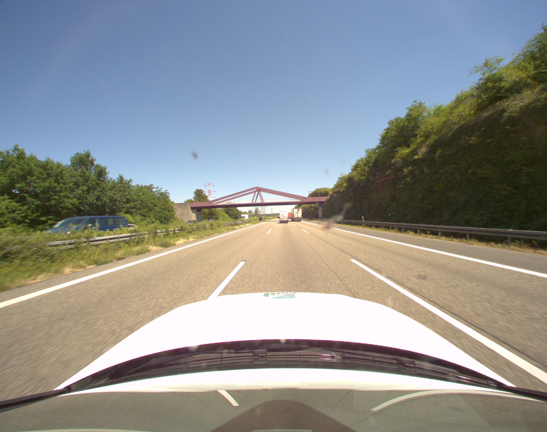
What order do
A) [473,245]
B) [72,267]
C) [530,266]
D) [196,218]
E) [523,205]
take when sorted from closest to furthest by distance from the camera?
[530,266], [72,267], [473,245], [523,205], [196,218]

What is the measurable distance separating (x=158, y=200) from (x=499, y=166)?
58109 mm

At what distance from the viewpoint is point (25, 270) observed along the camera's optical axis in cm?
548

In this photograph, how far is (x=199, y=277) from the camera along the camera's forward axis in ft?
17.4

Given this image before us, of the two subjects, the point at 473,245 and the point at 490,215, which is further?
the point at 490,215

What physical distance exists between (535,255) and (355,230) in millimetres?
13709

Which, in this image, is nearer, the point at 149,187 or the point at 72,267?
the point at 72,267

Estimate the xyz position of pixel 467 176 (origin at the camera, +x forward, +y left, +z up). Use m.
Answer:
(14.47, -13.41, 2.68)

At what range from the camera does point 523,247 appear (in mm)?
8465

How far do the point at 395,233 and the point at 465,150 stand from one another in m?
7.59

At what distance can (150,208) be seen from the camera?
47.1m

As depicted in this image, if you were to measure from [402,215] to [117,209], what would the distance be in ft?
150

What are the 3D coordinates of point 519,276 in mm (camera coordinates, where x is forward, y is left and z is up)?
(4780, -5650, -1428)

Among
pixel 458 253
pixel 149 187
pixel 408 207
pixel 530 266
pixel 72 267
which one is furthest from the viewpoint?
pixel 149 187

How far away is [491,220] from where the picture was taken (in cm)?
1206

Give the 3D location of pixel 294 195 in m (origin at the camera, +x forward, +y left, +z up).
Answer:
(66.87, -5.52, 6.37)

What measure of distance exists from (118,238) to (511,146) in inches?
859

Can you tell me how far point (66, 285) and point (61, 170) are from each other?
3490cm

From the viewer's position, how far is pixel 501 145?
40.8ft

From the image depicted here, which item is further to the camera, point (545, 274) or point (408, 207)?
point (408, 207)

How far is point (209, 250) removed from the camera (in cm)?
974

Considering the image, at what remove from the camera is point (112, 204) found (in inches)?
1406

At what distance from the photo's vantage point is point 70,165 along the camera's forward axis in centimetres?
3361
